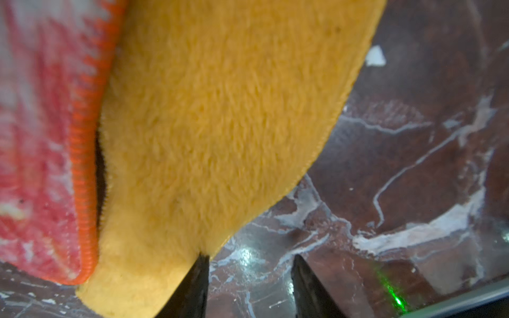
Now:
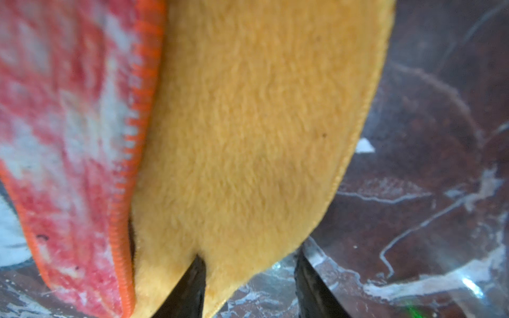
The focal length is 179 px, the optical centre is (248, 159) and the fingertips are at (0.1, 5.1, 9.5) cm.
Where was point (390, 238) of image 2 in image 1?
[386, 178]
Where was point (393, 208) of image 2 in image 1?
[393, 140]
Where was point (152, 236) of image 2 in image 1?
[127, 167]
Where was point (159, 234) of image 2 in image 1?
[136, 164]
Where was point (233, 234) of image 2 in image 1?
[226, 166]
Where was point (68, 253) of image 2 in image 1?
[9, 179]
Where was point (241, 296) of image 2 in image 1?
[225, 256]
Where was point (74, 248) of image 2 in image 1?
[19, 170]
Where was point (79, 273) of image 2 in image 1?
[25, 210]
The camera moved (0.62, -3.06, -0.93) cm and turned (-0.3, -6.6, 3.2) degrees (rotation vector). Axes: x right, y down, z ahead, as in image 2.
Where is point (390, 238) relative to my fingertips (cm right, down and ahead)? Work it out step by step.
Same point in image 1: (386, 178)
Lens distortion: small
Without the rotation = (386, 178) rotated by (0.3, 6.6, -3.2) degrees = (423, 170)
Disparity in y = 170 - 238 = -68 px
Pixels from centre = 170 - 159 = 11 px
Depth = (focal length * move down - pixels from centre * move ahead) / disparity = (179 * (-3.06) - 11 * (-0.93)) / (-68) = (-547.74 - (-10.23)) / (-68) = -537.51 / (-68) = 7.9 cm
Right of the camera ≈ 6.3 cm
Down from the camera ≈ 3.2 cm
Offset = (right, down, depth) - fingertips = (6.3, 3.2, 7.9) - (0.1, 5.1, 9.5) = (6.2, -1.9, -1.6) cm
Is that point where the fingertips would close? no
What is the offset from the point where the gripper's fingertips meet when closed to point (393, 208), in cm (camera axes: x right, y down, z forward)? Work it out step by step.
Same point in image 1: (393, 140)
Lens distortion: small
Without the rotation = (393, 140) rotated by (0.3, 6.6, -3.2) degrees = (429, 127)
Disparity in y = 127 - 208 = -81 px
Pixels from centre = 127 - 159 = -32 px
Depth = (focal length * move down - pixels from centre * move ahead) / disparity = (179 * (-3.06) - (-32) * (-0.93)) / (-81) = (-547.74 - 29.76) / (-81) = -577.5 / (-81) = 7.1 cm
Right of the camera ≈ 5.8 cm
Down from the camera ≈ 1.8 cm
Offset = (right, down, depth) - fingertips = (5.8, 1.8, 7.1) - (0.1, 5.1, 9.5) = (5.7, -3.3, -2.4) cm
Is that point where the fingertips would close? no
